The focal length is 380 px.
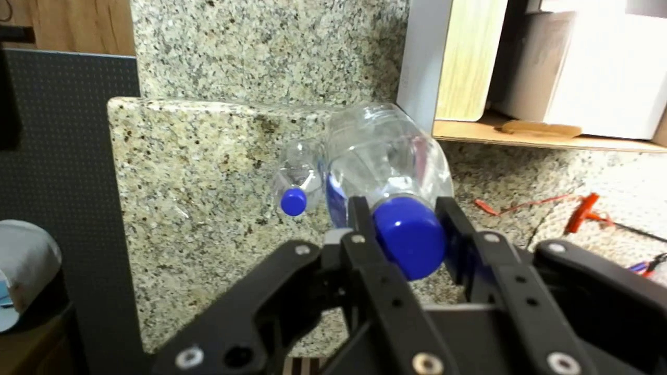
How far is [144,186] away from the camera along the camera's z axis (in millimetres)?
618

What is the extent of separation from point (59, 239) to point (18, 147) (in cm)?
43.3

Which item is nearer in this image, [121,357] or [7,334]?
[7,334]

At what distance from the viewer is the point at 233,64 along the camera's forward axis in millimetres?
668

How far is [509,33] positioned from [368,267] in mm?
610

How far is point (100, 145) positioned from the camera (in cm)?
157.2

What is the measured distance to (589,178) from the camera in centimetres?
64.0

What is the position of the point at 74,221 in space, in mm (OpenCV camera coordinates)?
(-1154, 145, 1686)

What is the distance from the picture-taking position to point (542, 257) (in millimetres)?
122

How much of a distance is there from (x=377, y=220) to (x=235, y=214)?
0.52 m

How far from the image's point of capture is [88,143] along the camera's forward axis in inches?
61.72

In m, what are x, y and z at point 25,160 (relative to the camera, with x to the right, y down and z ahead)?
(-1.284, -0.116, 1.583)

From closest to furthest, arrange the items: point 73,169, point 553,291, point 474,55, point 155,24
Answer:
1. point 553,291
2. point 474,55
3. point 155,24
4. point 73,169

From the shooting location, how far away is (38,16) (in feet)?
4.58

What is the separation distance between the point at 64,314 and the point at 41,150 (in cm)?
74.7

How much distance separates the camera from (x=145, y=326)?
0.72 meters

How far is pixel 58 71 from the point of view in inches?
57.55

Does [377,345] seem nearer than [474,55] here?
Yes

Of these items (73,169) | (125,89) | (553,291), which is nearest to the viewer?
(553,291)

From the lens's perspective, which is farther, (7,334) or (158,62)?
(7,334)

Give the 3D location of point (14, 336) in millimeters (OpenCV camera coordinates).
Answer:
(-1262, 585, 1503)

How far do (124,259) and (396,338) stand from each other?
1.96m

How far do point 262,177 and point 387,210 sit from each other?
487mm
